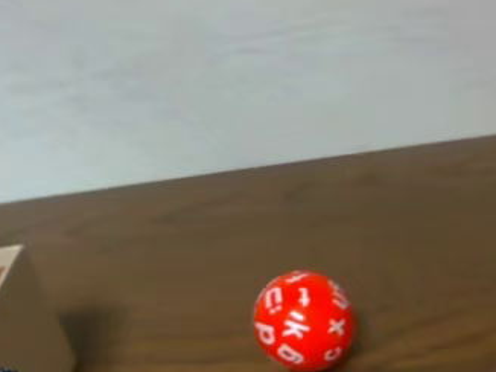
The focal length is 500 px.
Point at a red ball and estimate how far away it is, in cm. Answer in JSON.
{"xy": [303, 310], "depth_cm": 28.5}
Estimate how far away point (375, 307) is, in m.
0.363
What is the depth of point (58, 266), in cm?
48.8
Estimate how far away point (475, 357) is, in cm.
30.7
